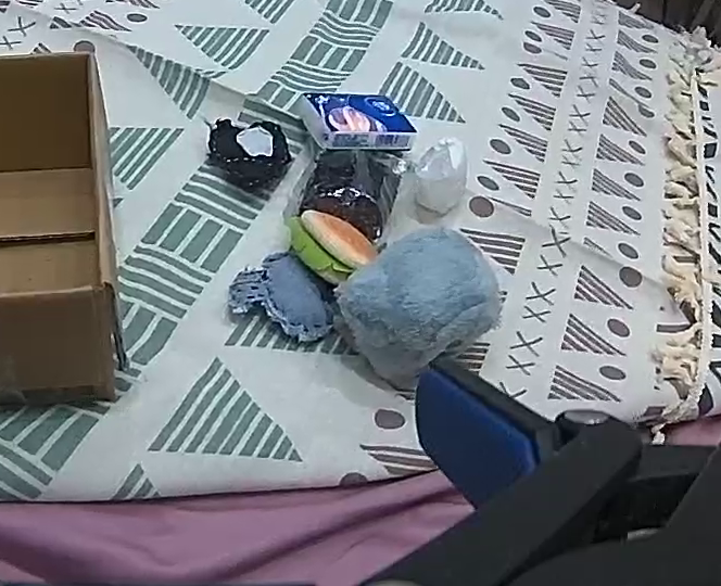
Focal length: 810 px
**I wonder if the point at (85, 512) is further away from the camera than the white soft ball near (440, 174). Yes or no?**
No

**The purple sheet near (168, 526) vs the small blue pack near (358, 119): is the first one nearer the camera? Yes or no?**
Yes

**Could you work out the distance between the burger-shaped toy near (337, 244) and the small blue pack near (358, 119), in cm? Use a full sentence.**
Between the burger-shaped toy near (337, 244) and the small blue pack near (358, 119), the distance is 12.2 cm.

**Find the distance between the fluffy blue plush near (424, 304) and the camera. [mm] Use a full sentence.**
The fluffy blue plush near (424, 304) appears at a camera distance of 431 mm.

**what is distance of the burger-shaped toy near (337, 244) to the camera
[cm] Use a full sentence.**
From the viewpoint of this photo, the burger-shaped toy near (337, 244) is 46.9 cm away.

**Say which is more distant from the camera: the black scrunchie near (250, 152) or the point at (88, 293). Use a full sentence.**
When the black scrunchie near (250, 152) and the point at (88, 293) are compared by camera distance, the farther is the black scrunchie near (250, 152).

